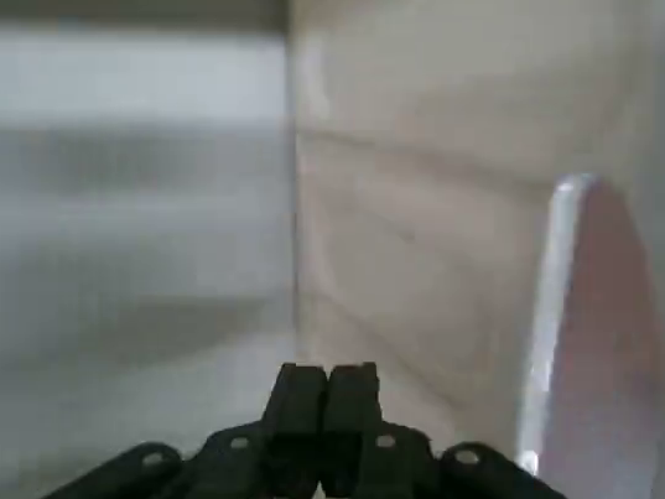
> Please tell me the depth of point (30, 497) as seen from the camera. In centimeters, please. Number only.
23.9
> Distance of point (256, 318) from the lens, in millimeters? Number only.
258
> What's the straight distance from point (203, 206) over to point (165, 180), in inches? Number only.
0.8
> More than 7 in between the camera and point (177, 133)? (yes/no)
Yes.
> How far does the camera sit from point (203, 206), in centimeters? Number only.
22.5
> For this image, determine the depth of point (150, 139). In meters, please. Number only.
0.209
